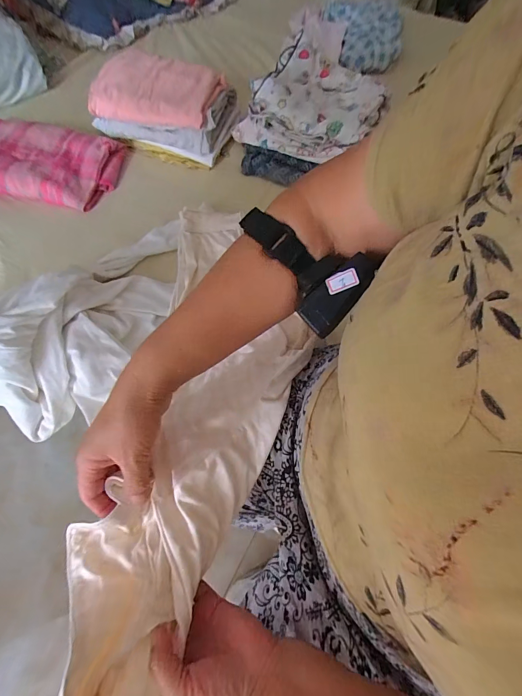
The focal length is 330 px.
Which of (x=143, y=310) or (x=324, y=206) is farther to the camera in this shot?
(x=143, y=310)

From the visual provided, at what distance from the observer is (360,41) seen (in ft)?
3.54

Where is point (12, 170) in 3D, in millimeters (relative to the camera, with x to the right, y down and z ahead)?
(-512, -367, 684)

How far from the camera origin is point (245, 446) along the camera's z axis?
0.36 meters

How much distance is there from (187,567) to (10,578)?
0.78m

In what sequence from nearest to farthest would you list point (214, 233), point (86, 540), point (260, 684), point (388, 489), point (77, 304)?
point (388, 489) → point (260, 684) → point (86, 540) → point (77, 304) → point (214, 233)

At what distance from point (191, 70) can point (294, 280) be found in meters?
0.73

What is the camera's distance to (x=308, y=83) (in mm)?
762

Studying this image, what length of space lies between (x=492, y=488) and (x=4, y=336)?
545mm

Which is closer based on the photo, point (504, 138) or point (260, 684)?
point (504, 138)

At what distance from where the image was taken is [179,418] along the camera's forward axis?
370 mm

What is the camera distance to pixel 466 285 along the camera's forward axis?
0.16 meters

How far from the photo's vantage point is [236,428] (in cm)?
35.9

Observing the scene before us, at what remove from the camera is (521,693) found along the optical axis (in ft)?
0.39

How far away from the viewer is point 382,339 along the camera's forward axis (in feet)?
0.61

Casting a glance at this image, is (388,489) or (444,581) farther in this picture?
(388,489)

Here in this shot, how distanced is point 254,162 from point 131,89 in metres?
0.31

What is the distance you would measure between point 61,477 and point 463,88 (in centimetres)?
106.3

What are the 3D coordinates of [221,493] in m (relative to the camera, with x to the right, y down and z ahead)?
(-0.040, 0.146, 0.333)

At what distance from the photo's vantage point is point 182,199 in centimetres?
72.0

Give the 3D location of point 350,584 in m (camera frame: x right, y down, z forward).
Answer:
(0.070, 0.186, 0.261)

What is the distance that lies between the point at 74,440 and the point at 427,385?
99.2 cm

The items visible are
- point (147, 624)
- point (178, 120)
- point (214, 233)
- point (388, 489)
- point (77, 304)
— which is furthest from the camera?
point (178, 120)
